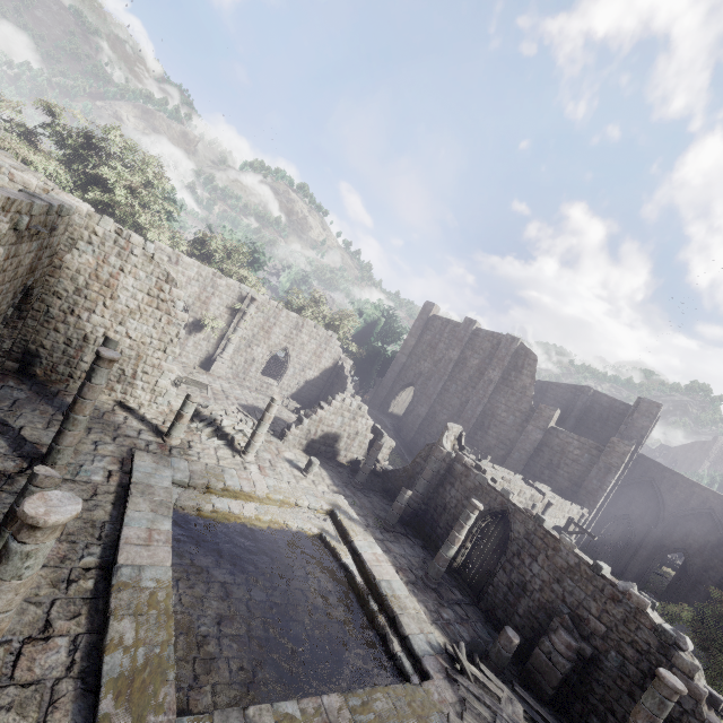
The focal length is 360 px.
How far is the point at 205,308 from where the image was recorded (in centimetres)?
2583

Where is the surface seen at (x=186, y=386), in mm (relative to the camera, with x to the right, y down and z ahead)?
(-10637, 1549, 22031)

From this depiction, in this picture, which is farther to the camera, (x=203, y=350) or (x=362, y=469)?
(x=203, y=350)

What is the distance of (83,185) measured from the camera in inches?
920

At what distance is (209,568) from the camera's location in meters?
10.5

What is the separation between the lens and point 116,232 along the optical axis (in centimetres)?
1458

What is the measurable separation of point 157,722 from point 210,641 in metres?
2.44

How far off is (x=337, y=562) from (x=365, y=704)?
5459mm

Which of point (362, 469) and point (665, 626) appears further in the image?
point (362, 469)

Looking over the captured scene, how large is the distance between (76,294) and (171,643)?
1344 cm

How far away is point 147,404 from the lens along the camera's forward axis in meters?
17.1

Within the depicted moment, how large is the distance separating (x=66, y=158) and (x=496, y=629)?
37.4 meters

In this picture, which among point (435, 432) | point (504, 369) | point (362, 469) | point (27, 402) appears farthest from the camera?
point (435, 432)

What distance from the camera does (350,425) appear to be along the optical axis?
2295 cm

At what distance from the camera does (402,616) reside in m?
11.9

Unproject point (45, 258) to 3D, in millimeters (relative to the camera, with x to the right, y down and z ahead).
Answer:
(-10884, -3563, 12461)

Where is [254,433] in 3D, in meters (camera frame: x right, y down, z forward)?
(-5.01, 3.37, 16.97)

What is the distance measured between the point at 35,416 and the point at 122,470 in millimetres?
3687

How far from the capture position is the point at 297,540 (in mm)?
13797

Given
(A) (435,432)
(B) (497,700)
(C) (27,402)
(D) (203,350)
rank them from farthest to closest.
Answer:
(A) (435,432) → (D) (203,350) → (C) (27,402) → (B) (497,700)

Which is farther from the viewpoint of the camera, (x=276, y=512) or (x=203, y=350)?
(x=203, y=350)

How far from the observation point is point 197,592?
9.53 meters

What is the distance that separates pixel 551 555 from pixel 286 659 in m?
10.8
